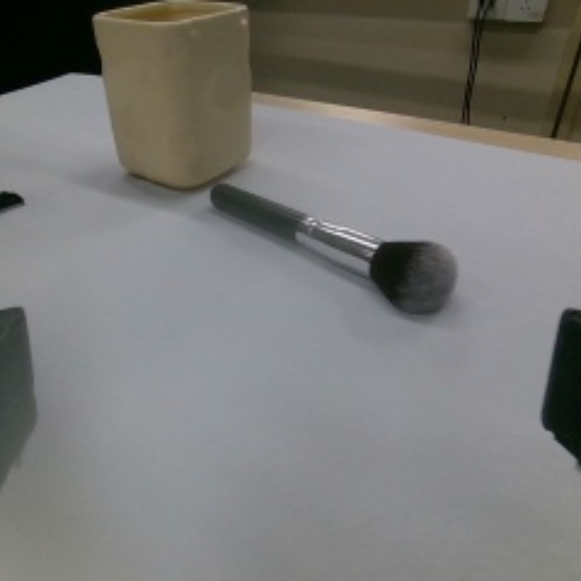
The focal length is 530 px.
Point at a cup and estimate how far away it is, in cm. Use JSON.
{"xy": [173, 44], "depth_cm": 30.6}
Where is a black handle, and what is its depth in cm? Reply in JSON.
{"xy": [267, 214], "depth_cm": 30.7}
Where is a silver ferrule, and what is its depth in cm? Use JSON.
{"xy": [344, 245], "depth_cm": 27.1}
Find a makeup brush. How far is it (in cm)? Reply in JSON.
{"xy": [407, 267], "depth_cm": 24.1}
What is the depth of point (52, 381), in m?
0.223
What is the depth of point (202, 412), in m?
0.205
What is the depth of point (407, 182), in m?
0.362
